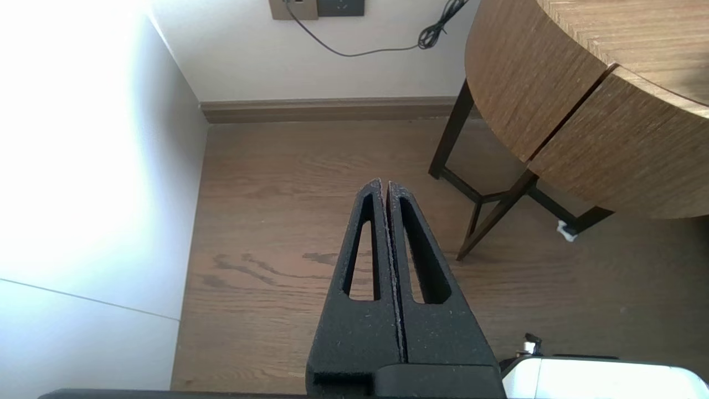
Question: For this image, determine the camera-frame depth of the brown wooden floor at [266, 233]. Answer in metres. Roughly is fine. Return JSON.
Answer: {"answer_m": 0.87}

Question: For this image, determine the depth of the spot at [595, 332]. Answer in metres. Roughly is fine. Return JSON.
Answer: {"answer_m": 0.78}

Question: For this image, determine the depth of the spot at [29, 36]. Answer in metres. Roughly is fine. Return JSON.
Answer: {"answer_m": 0.42}

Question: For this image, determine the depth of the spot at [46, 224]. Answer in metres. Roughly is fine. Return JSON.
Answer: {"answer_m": 0.44}

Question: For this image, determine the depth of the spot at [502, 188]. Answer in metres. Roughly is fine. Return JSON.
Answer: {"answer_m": 0.92}

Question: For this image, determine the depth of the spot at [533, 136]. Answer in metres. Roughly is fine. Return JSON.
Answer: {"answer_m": 0.40}

